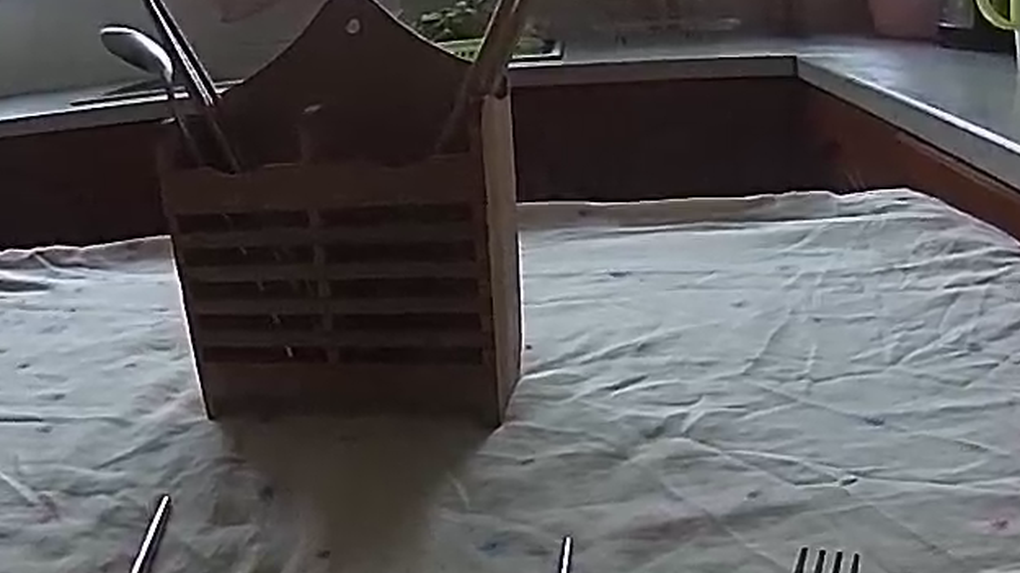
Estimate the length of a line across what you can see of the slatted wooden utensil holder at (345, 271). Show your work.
Actual span ≈ 19.2 cm
Edges: (328, 3), (348, 412)
Span in the image = √((348 - 328)² + (412 - 3)²) = 409 px
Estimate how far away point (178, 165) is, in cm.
43.7
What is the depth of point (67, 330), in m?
0.602
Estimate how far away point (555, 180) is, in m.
1.469
